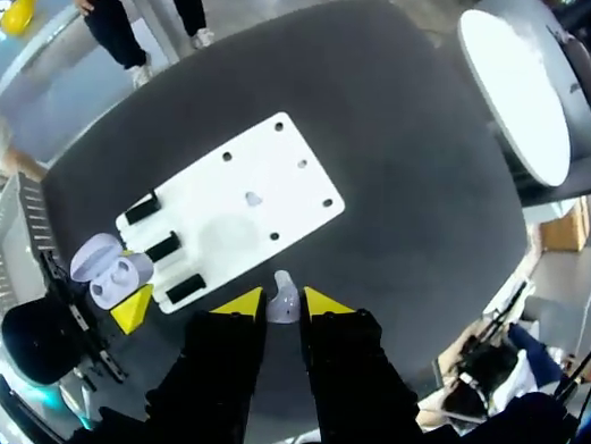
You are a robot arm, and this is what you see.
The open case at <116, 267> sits 11.9 cm from the camera.
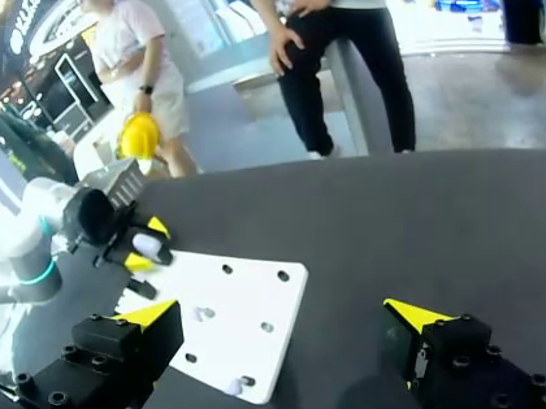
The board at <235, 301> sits 30.3 cm from the camera.
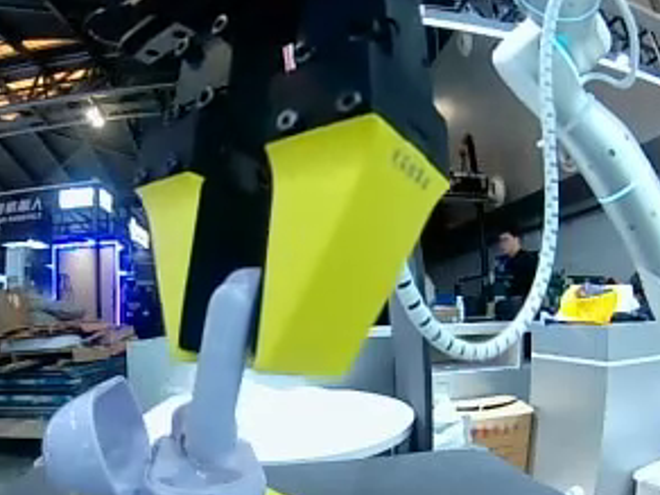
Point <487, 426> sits 199.7 cm from the camera.
